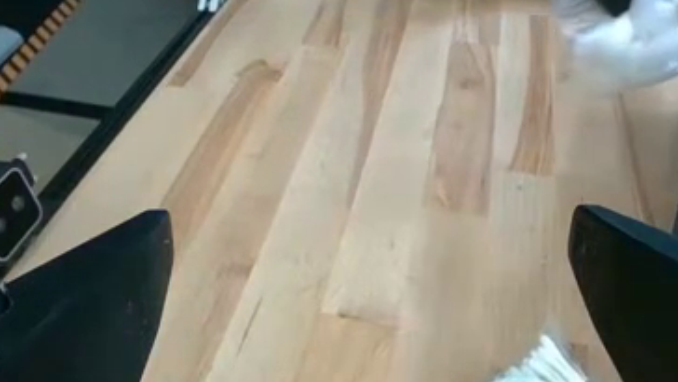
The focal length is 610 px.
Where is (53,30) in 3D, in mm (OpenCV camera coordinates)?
(-1071, -600, 2213)

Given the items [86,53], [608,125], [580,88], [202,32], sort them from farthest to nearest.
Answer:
[86,53], [202,32], [580,88], [608,125]

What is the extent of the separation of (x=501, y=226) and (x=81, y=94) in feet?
6.100

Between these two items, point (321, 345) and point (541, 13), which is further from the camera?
point (541, 13)

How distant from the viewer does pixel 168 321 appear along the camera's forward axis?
340 mm

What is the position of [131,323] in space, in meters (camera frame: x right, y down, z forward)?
(-0.030, 0.019, 0.090)

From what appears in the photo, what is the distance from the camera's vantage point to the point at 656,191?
0.411 metres

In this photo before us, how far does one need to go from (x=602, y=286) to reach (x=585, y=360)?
0.249m

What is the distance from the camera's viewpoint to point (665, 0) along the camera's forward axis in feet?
1.007

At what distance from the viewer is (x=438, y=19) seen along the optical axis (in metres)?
0.579

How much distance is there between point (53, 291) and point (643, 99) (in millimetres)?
505

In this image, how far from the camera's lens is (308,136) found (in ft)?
1.485

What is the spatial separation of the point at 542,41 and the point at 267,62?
0.252 metres

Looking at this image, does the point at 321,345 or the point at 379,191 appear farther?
the point at 379,191

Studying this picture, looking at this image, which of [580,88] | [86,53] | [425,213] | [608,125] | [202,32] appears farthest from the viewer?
[86,53]

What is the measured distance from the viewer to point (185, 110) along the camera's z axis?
47.6 centimetres

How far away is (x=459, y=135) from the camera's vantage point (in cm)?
45.4

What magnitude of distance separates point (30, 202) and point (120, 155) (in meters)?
0.084

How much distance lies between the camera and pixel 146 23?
230.3 cm

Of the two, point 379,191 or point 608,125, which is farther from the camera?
point 608,125

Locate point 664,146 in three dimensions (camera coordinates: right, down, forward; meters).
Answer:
(0.237, -0.033, 0.444)

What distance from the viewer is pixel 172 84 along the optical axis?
50.2cm

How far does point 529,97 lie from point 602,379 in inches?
9.51
